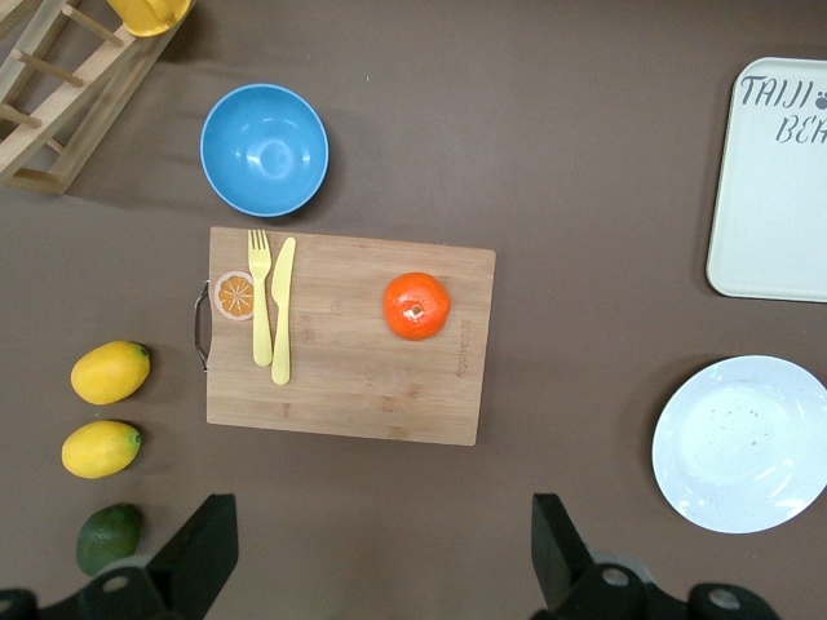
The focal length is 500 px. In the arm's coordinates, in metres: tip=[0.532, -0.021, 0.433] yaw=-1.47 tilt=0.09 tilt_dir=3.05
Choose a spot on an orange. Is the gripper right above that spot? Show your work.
Orange: pixel (418, 305)
Going straight down, the gripper lands at: (414, 310)
Gap right in the picture ≈ 0.005 m
Gap up in the picture ≈ 0.006 m
Picture right, in the arm's axes = (cos(yaw), sin(yaw)) = (cos(-1.47), sin(-1.47)) = (0.101, -0.995)
Picture up, in the arm's axes = (-sin(yaw), cos(yaw)) = (0.995, 0.101)
Move = gap right * picture right + gap up * picture up = 0.005 * (0.101, -0.995) + 0.006 * (0.995, 0.101) = (0.006, -0.004) m
New position = tip + move = (0.532, -0.021) + (0.006, -0.004) = (0.538, -0.025) m
Distance to move = sqrt(0.006^2 + (-0.004)^2) = 0.007 m
Lined up (within 0.02 m)? 0.007 < 0.02, so yes
